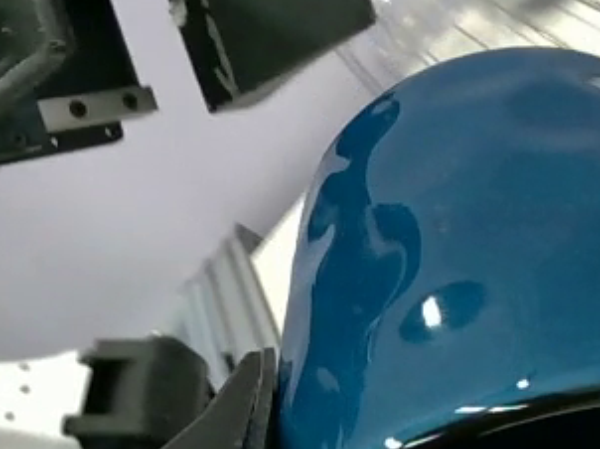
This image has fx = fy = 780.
<question>Can you tell how far point 161,388 is from the camera, in centimetres? Just the number.</question>
<answer>46.7</answer>
<question>Please report the distance between the lens and point 410,269. In centimetres, please. Just the number.</question>
<answer>9.5</answer>
<question>What's the camera's distance to point 285,416, in centimetres? Just the number.</question>
<answer>10.4</answer>
<question>Tell me how far into the scene point 302,159 sits, measured from the camera. In centimetres, please. Just the number.</question>
<answer>76.2</answer>
